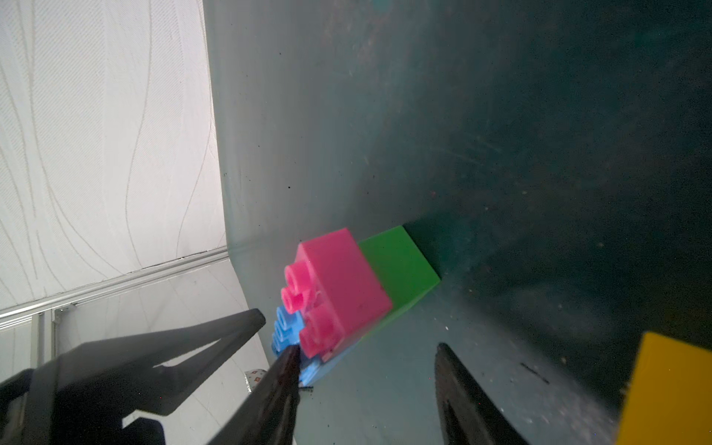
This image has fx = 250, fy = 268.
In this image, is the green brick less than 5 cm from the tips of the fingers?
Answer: Yes
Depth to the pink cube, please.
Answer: Its depth is about 8.8 cm.
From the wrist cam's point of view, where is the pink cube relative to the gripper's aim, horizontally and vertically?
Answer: I'd say 0.8 cm left and 2.5 cm up.
